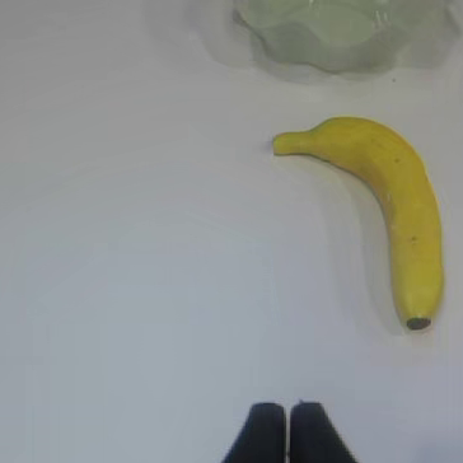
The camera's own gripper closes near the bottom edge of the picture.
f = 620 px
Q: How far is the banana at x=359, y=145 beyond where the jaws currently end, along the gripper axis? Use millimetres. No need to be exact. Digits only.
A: 363
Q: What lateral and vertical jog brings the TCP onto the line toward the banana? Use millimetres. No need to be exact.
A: right 58, up 3
